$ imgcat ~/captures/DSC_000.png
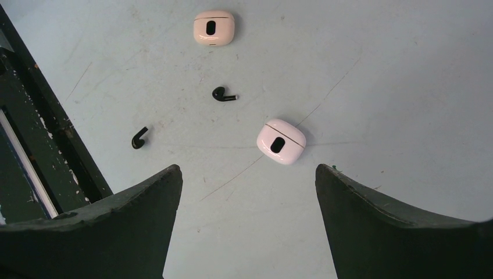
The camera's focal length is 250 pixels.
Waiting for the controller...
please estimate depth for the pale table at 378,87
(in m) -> 0.296
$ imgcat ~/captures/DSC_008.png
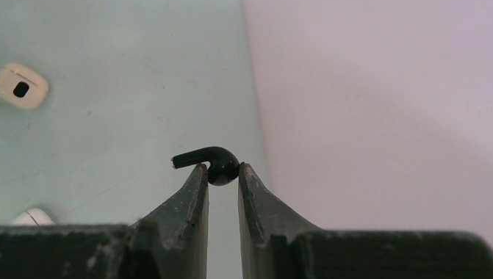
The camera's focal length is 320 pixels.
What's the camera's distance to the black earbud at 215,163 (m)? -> 0.142
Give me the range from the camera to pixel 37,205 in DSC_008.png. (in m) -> 0.368
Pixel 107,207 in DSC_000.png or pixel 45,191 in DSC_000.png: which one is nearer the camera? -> pixel 107,207 in DSC_000.png
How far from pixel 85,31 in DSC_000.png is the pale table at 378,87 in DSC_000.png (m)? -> 0.418
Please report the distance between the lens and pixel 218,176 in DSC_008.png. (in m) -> 0.142
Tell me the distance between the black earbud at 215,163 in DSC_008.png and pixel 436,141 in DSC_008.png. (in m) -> 0.500
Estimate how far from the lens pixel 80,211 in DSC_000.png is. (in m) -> 0.083
